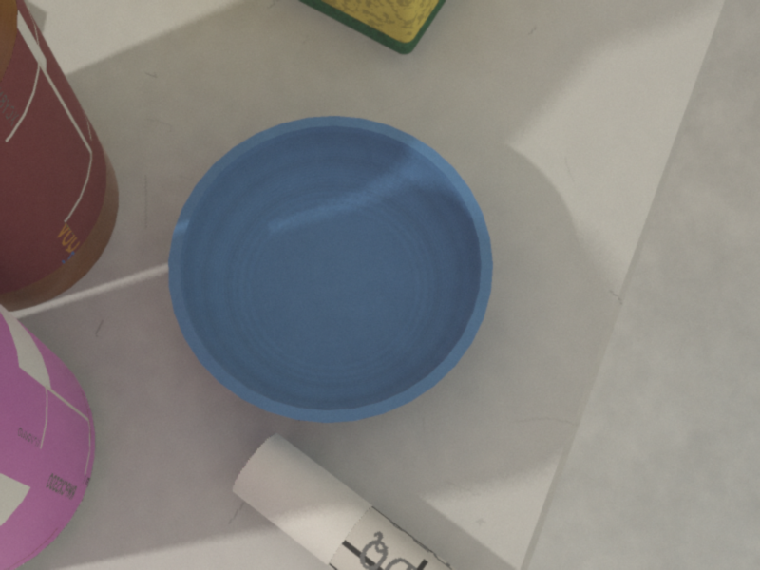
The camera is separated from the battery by 26.8 cm.
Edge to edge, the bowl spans 8.3 cm.
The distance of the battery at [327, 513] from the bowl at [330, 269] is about 6.9 cm.
